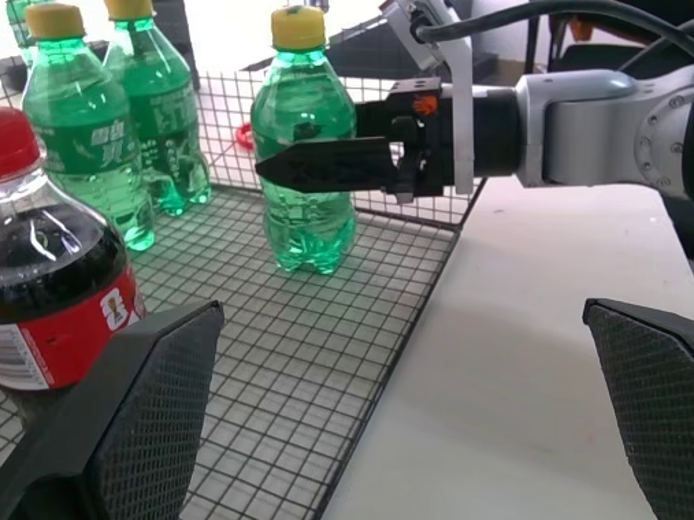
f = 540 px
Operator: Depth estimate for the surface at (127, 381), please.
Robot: ~68 mm
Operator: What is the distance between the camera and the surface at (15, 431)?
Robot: ~257 mm
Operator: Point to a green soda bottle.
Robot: (304, 140)
